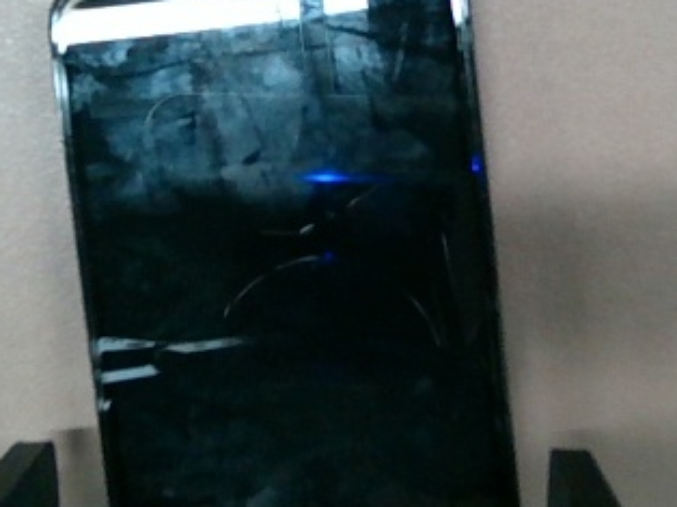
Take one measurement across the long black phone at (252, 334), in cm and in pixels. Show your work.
Real size ≈ 7.2 cm
Endpoints: (89, 352), (498, 308)
Apparent size = √((498 − 89)² + (352 − 308)²) = 411 px
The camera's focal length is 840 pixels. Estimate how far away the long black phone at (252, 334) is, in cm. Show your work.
Depth = focal length × real size ÷ apparent size = 840 × 7.2 ÷ 411 = 14.7 cm
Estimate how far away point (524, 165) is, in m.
0.155
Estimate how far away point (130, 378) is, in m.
0.145
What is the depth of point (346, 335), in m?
0.146
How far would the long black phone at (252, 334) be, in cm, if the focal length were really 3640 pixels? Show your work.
Depth = focal length × real size ÷ apparent size = 3640 × 7.2 ÷ 411 = 63.8 cm
